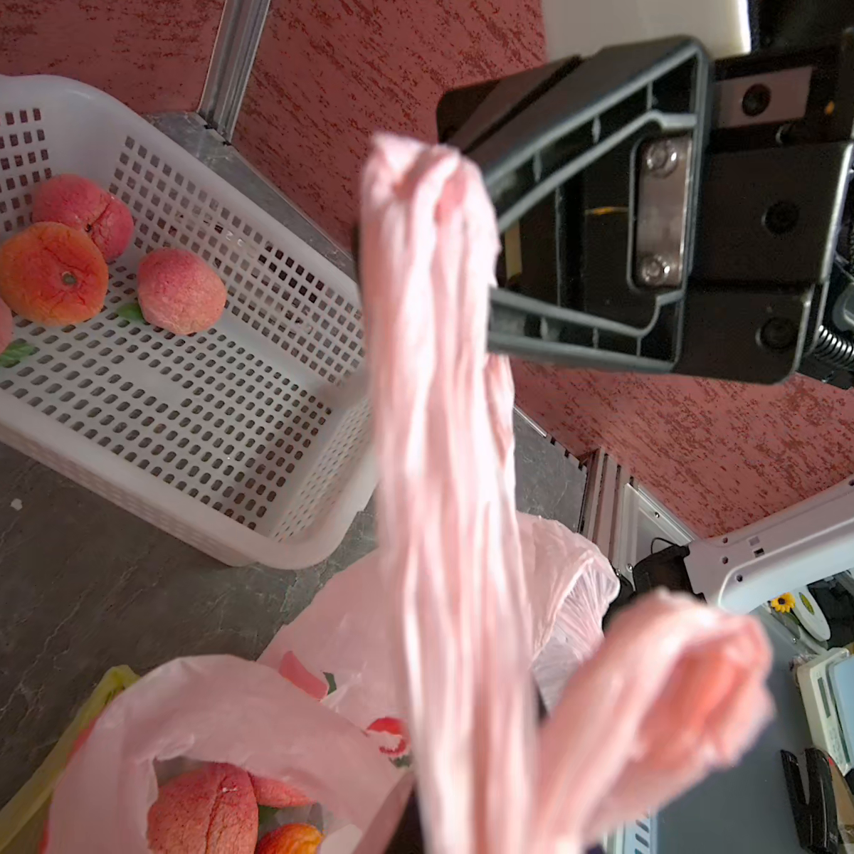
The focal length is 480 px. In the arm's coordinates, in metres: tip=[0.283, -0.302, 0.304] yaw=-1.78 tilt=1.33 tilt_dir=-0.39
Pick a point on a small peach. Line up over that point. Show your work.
Small peach: pixel (50, 271)
Going straight down, the gripper lands at: (212, 842)
Gap right in the picture ~ -0.216 m
Gap up in the picture ~ 0.272 m
Picture right, in the arm's axes = (cos(yaw), sin(yaw)) = (cos(-1.78), sin(-1.78)) = (-0.208, -0.978)
Picture up, in the arm's axes = (-sin(yaw), cos(yaw)) = (0.978, -0.208)
Move = gap right * picture right + gap up * picture up = -0.216 * (-0.208, -0.978) + 0.272 * (0.978, -0.208) = (0.311, 0.155) m
Target = tip + move = (0.283, -0.302) + (0.311, 0.155) = (0.594, -0.147) m
Length of the move = sqrt(0.311**2 + 0.155**2) = 0.347 m
Already lined up (within 0.02 m)? 0.347 >= 0.02, so no
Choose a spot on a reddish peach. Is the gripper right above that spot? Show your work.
Reddish peach: pixel (183, 294)
Going straight down, the gripper lands at: (212, 842)
Gap right in the picture ~ -0.148 m
Gap up in the picture ~ 0.314 m
Picture right, in the arm's axes = (cos(yaw), sin(yaw)) = (cos(-1.78), sin(-1.78)) = (-0.208, -0.978)
Picture up, in the arm's axes = (-sin(yaw), cos(yaw)) = (0.978, -0.208)
Move = gap right * picture right + gap up * picture up = -0.148 * (-0.208, -0.978) + 0.314 * (0.978, -0.208) = (0.338, 0.079) m
Target = tip + move = (0.283, -0.302) + (0.338, 0.079) = (0.621, -0.223) m
Length of the move = sqrt(0.338**2 + 0.079**2) = 0.347 m
Lined up (within 0.02 m)? 0.347 >= 0.02, so no
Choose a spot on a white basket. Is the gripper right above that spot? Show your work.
White basket: pixel (216, 428)
Going straight down, the gripper lands at: (212, 842)
Gap right in the picture ~ -0.085 m
Gap up in the picture ~ 0.252 m
Picture right, in the arm's axes = (cos(yaw), sin(yaw)) = (cos(-1.78), sin(-1.78)) = (-0.208, -0.978)
Picture up, in the arm's axes = (-sin(yaw), cos(yaw)) = (0.978, -0.208)
Move = gap right * picture right + gap up * picture up = -0.085 * (-0.208, -0.978) + 0.252 * (0.978, -0.208) = (0.264, 0.031) m
Target = tip + move = (0.283, -0.302) + (0.264, 0.031) = (0.547, -0.271) m
Length of the move = sqrt(0.264**2 + 0.031**2) = 0.266 m
Lined up (within 0.02 m)? 0.266 >= 0.02, so no
